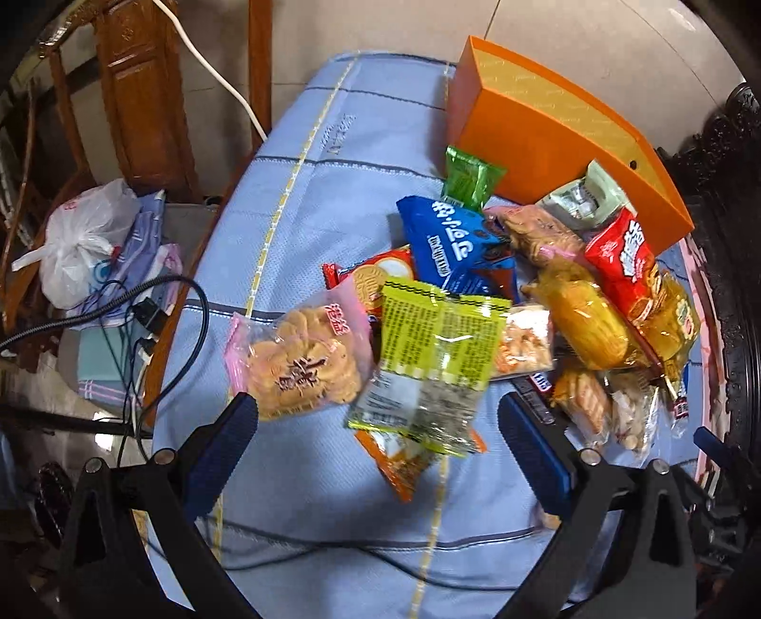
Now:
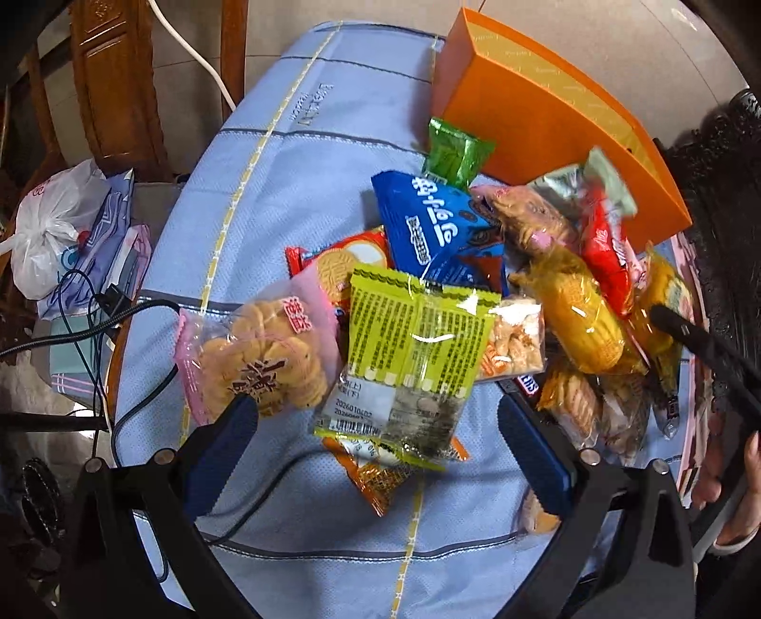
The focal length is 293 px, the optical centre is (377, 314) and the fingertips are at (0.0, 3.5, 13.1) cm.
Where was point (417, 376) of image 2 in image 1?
[440, 370]
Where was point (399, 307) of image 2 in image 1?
[424, 312]
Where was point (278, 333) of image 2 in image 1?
[321, 335]
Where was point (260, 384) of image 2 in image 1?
[303, 379]
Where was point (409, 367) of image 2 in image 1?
[434, 363]
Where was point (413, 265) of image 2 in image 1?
[435, 277]
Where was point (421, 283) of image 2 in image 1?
[442, 292]
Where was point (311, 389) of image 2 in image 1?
[347, 384]
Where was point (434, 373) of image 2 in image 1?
[454, 368]
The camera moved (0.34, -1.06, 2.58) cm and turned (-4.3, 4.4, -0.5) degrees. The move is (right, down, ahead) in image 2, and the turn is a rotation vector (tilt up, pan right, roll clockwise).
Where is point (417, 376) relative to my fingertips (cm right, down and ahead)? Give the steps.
Same point in image 1: (440, 370)
Lens distortion: small
Corrected for the turn = (440, 370) rotated by (4.3, -4.4, 0.5) degrees = (416, 347)
Shift in y = 347 - 376 = -29 px
Pixels from centre = 347 - 314 = 33 px
Depth = (focal length * move down - pixels from centre * move ahead) / shift = (293 * (-1.06) - 33 * 2.58) / (-29) = (-310.58 - 85.14) / (-29) = -395.72 / (-29) = 13.6 cm
Right of the camera = (x - centre x) * depth / focal length = (417 - 377) * 13.6 / 293 = 1.9 cm
Down from the camera = (y - centre y) * depth / focal length = (376 - 314) * 13.6 / 293 = 2.9 cm
Offset = (right, down, depth) - fingertips = (1.9, 2.9, 13.6) - (0.0, 3.5, 13.1) = (1.9, -0.6, 0.5) cm
Between the fingers? maybe
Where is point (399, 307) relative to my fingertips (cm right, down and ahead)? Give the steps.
Same point in image 1: (424, 312)
Lens distortion: small
Corrected for the turn = (424, 312) rotated by (4.3, -4.4, 0.5) degrees = (401, 290)
Shift in y = 290 - 307 = -17 px
Pixels from centre = 290 - 314 = -24 px
Depth = (focal length * move down - pixels from centre * move ahead) / shift = (293 * (-1.06) - (-24) * 2.58) / (-17) = (-310.58 - (-61.92)) / (-17) = -248.66 / (-17) = 14.6 cm
Right of the camera = (x - centre x) * depth / focal length = (399 - 377) * 14.6 / 293 = 1.1 cm
Down from the camera = (y - centre y) * depth / focal length = (307 - 314) * 14.6 / 293 = -0.3 cm
Offset = (right, down, depth) - fingertips = (1.1, -0.3, 14.6) - (0.0, 3.5, 13.1) = (1.1, -3.8, 1.5) cm
Between the fingers? no
